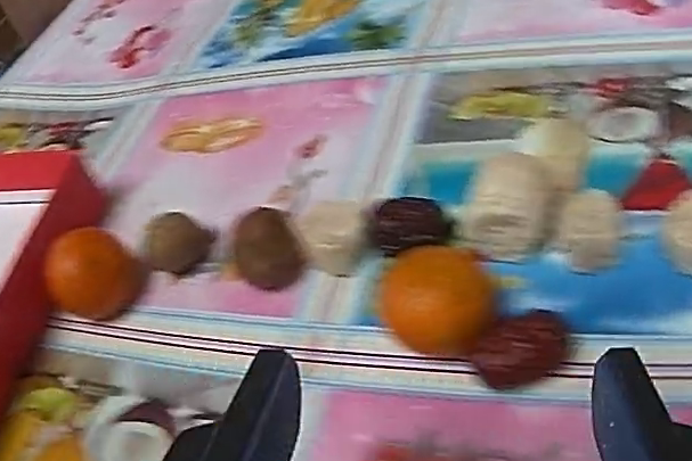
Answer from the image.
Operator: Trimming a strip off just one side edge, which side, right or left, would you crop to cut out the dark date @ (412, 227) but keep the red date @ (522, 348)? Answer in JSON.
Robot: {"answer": "left"}
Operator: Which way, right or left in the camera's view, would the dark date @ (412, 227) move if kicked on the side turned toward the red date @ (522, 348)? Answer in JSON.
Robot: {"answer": "left"}
